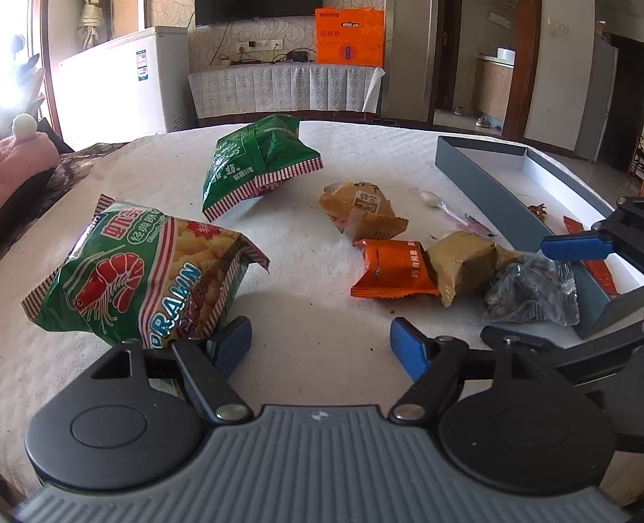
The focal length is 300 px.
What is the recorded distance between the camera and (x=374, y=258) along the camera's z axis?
7.81 inches

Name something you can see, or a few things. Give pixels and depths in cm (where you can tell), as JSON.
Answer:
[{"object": "prawn cracker bag", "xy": [141, 274], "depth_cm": 12.9}, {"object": "orange bar", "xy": [600, 274]}, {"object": "pink cushion", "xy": [24, 153]}]

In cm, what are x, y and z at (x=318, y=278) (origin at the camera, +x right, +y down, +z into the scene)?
(-0.2, 1.8, 21.3)

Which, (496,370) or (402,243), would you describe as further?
(402,243)

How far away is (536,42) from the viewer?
5.301 ft

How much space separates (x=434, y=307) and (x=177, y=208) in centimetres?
26.3

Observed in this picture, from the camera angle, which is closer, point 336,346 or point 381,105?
point 336,346

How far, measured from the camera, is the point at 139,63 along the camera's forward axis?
1276 millimetres

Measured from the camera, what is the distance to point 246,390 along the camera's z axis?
144 millimetres

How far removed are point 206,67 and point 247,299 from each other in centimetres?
238.1

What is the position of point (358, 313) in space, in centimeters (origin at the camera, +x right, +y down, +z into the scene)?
(2.3, 3.9, 18.9)

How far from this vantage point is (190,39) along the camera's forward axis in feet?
5.582

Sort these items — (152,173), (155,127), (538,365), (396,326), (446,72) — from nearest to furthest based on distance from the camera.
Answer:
1. (538,365)
2. (396,326)
3. (152,173)
4. (155,127)
5. (446,72)

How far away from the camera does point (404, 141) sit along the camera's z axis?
46.1 cm

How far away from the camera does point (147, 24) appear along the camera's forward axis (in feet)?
5.067

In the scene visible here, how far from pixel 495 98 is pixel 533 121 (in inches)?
27.30

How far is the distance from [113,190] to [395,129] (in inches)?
19.30

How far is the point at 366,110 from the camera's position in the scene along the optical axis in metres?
1.769
